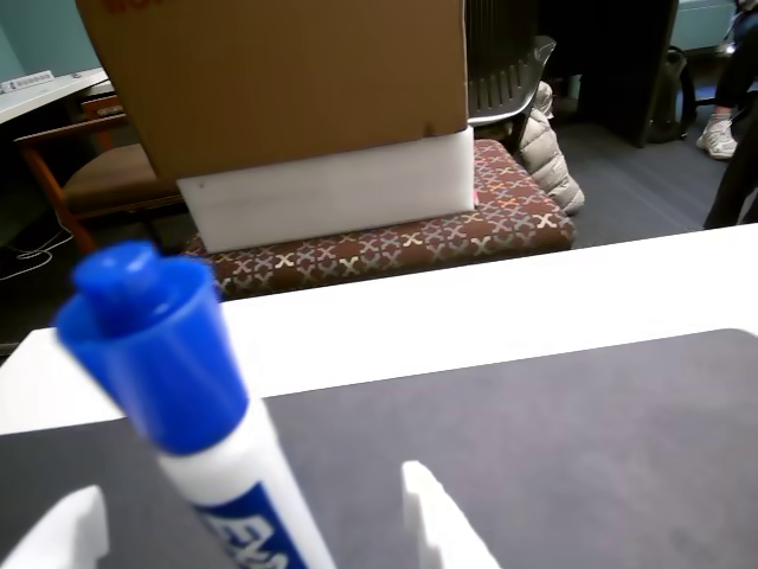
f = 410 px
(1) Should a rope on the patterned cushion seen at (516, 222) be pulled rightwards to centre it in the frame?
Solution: No
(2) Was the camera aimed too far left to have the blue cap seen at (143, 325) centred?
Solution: No
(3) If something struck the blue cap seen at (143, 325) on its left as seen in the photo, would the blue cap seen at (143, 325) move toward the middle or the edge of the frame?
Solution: The middle
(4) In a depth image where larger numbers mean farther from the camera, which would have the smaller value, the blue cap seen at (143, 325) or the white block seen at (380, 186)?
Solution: The blue cap
